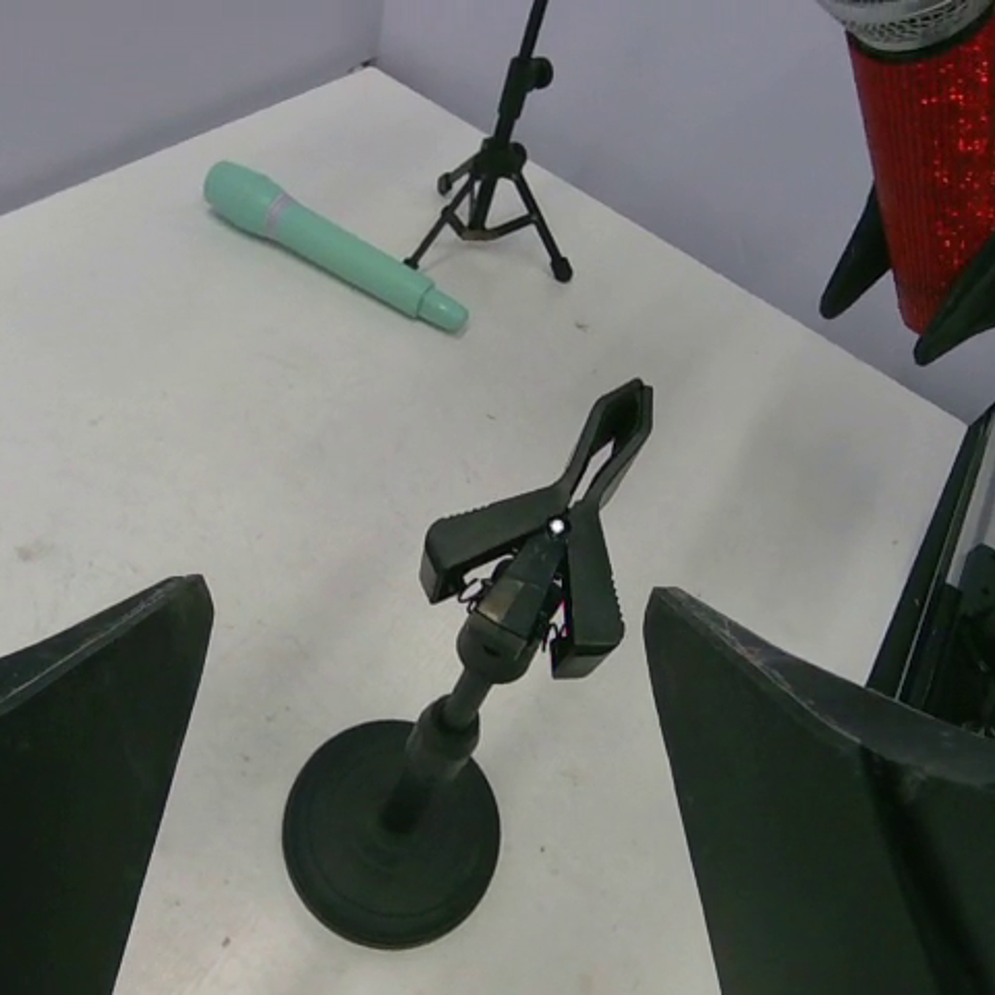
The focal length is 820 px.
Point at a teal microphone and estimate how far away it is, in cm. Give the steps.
Location: (243, 197)
Endpoints: (207, 179), (466, 313)
Size in pixels = sqrt((466 - 207)**2 + (313 - 179)**2) = 292 px
Actual size ~ 23.2 cm
Distance from the camera = focal length * actual size / size in pixels = 820 * 23.2 / 292 = 65.2 cm
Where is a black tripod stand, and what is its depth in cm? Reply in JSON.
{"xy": [392, 819], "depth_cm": 39.0}
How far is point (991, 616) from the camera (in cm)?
54.4
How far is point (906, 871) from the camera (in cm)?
6.4
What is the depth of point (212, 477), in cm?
51.8
